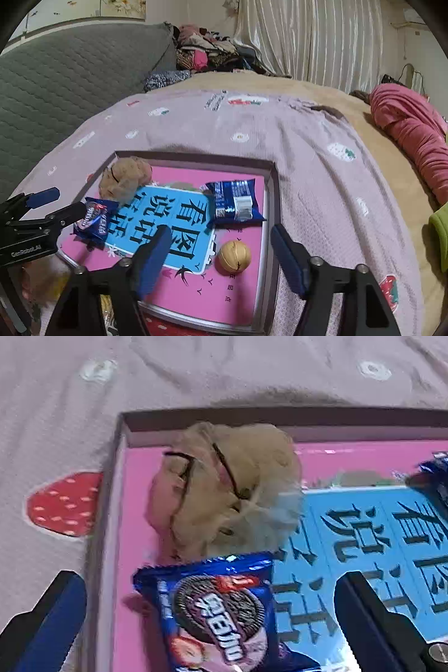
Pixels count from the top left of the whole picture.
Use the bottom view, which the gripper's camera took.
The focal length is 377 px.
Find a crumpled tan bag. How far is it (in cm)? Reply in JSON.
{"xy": [226, 497], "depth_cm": 18.8}
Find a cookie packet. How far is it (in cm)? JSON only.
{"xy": [230, 633], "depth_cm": 14.7}
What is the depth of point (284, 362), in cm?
34.7
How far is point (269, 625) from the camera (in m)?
0.150
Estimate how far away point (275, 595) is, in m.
0.188
